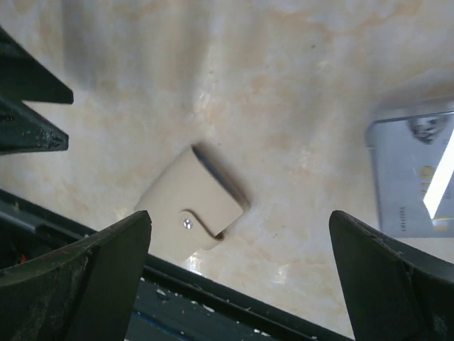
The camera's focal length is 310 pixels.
Still short of the beige card holder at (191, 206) after the jaws advance 0.03 meters straight ahead? (Y/N)
Y
So if I just push forward from here, do I pass within 0.048 meters of the beige card holder? (Y/N)
N
